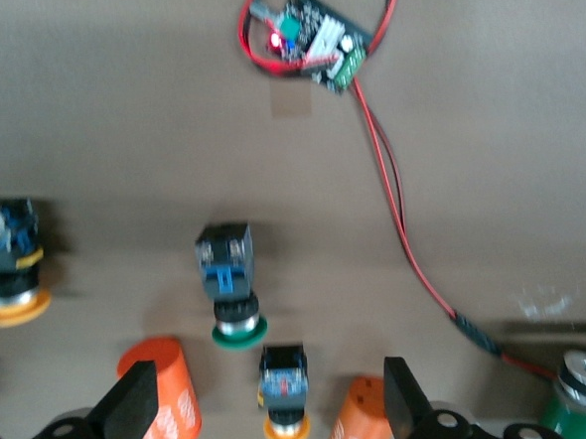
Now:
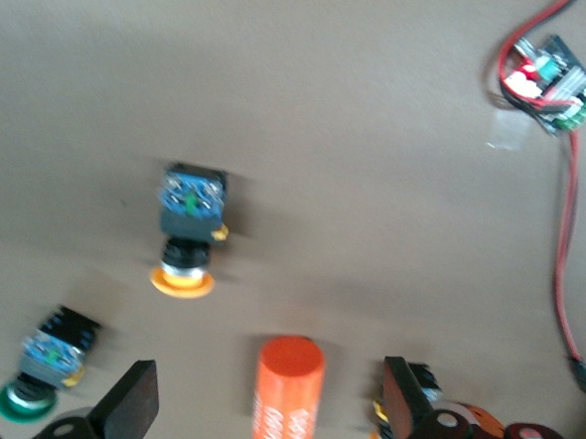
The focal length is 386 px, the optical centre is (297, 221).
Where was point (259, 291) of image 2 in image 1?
[109, 301]
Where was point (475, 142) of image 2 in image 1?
[258, 119]
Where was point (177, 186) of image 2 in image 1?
out of view
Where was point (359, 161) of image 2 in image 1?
[147, 162]
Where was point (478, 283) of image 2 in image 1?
[322, 259]
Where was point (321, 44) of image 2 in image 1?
[58, 55]
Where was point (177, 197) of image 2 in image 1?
out of view
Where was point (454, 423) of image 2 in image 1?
on the gripper
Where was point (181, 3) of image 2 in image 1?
out of view
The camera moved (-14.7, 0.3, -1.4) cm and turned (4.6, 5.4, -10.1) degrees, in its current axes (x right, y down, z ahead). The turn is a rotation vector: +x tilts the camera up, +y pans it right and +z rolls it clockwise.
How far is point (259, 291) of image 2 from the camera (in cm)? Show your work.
Match in image 1: (109, 301)
Lens distortion: small
Corrected for the turn = (109, 301) rotated by (-4.6, -5.4, 10.1) degrees = (43, 299)
Disparity in x = 43 − 259 = -216 px
Pixels from centre = 43 − 297 = -254 px
Depth = (focal length × move right − pixels from centre × move ahead) / disparity = (386 × (-14.7) − (-254) × (-1.4)) / (-216) = (-5674.2 − 355.6) / (-216) = -6029.8 / (-216) = 27.9 cm
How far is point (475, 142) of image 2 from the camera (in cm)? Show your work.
Match in image 1: (258, 119)
Lens distortion: small
Corrected for the turn = (258, 119) rotated by (-4.6, -5.4, 10.1) degrees = (238, 142)
Disparity in x = 238 − 475 = -237 px
Pixels from centre = 238 − 297 = -59 px
Depth = (focal length × move right − pixels from centre × move ahead) / disparity = (386 × (-14.7) − (-59) × (-1.4)) / (-237) = (-5674.2 − 82.6) / (-237) = -5756.8 / (-237) = 24.3 cm
